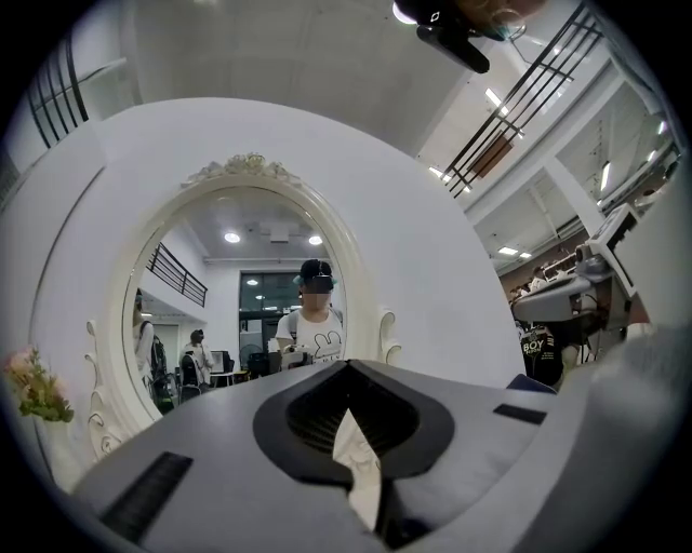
Say whether the point at column 408, row 213 is located less than 0.85 m from the camera that shot this.
Yes

Say whether the point at column 374, row 152 is located less than 1.5 m from the camera that shot this.
Yes

Say whether the point at column 377, row 140 is located less than 0.6 m from the camera that shot this.
No

Say whether the point at column 362, row 150 is located less than 0.3 m from the camera that shot this.
No

Say whether the point at column 384, row 202 is located less than 1.2 m from the camera that shot this.
Yes

Say whether the point at column 415, row 233 is located less than 0.29 m from the camera that shot this.
No

